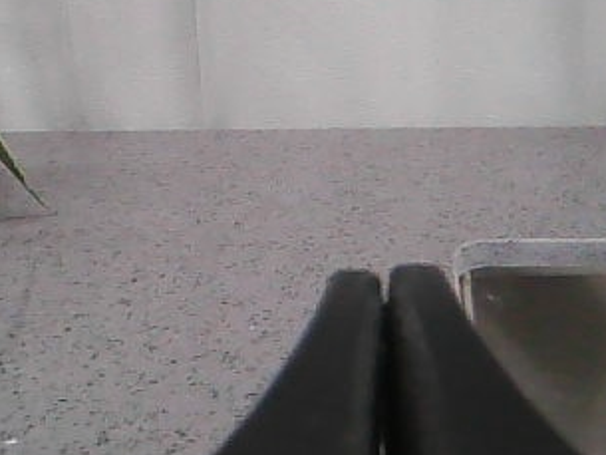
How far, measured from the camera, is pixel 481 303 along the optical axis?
1.408 ft

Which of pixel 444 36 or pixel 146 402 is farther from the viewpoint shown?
pixel 444 36

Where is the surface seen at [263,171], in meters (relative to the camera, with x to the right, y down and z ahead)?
(-0.023, -0.032, 0.568)

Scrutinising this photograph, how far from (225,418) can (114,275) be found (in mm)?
128

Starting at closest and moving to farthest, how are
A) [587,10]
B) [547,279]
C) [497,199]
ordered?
[547,279], [497,199], [587,10]

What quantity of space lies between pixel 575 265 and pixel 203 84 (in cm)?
27.0

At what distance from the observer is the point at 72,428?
360mm

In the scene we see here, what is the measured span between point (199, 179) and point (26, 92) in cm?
15.3

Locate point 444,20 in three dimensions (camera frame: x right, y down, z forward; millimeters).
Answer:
(86, -126, 586)

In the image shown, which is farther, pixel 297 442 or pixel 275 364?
pixel 275 364

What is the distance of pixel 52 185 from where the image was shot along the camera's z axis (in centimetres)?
56.5

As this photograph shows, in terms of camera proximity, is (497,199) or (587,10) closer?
(497,199)

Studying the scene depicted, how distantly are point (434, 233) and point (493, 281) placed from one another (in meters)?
0.05

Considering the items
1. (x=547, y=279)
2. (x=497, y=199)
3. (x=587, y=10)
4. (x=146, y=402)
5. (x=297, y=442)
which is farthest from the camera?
(x=587, y=10)

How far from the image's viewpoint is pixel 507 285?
445 millimetres

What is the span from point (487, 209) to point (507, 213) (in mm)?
11

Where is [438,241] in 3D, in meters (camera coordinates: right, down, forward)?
(0.065, 0.007, 0.475)

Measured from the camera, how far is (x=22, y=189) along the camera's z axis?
56.1cm

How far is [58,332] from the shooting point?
41.8 centimetres

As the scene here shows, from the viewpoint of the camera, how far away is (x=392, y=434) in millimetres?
100

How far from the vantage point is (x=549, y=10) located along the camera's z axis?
1.894ft

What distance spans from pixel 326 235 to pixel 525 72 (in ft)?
0.63

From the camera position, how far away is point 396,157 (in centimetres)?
58.0
